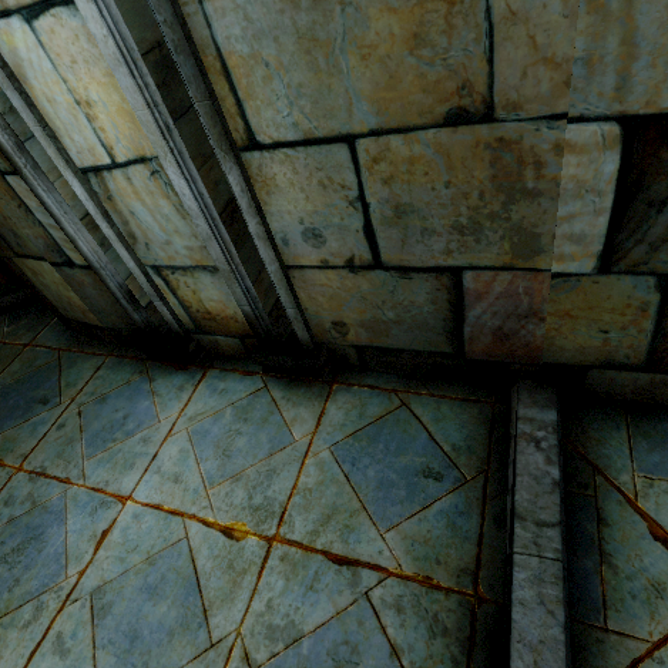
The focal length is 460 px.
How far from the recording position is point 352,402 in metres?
2.70

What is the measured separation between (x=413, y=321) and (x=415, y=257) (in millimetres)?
428

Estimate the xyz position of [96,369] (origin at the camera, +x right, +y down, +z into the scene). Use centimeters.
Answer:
(-179, 26, 347)

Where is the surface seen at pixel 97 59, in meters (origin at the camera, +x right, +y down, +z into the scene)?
(-0.94, -1.10, 1.76)

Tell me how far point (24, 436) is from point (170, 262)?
5.59 ft

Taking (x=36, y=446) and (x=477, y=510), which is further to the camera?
(x=36, y=446)

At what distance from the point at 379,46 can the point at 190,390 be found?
2.38 meters

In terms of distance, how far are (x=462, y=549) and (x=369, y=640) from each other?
53 cm

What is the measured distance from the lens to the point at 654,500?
6.48 feet

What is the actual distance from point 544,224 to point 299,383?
172 cm

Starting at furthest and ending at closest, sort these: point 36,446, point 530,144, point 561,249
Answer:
point 36,446, point 561,249, point 530,144

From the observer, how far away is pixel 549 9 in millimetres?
1218

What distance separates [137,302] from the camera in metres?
3.04

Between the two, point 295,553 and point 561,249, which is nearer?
point 561,249

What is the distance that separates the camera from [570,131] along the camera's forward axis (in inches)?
56.6

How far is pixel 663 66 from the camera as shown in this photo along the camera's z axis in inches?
48.6

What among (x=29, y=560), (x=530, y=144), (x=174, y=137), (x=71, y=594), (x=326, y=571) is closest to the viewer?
(x=530, y=144)

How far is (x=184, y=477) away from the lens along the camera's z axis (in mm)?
2633

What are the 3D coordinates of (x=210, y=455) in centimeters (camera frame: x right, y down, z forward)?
(-72, 69, 269)

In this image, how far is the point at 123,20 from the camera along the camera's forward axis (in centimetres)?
162

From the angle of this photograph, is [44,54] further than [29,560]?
No

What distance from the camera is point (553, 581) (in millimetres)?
1739

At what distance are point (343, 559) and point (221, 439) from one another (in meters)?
1.02
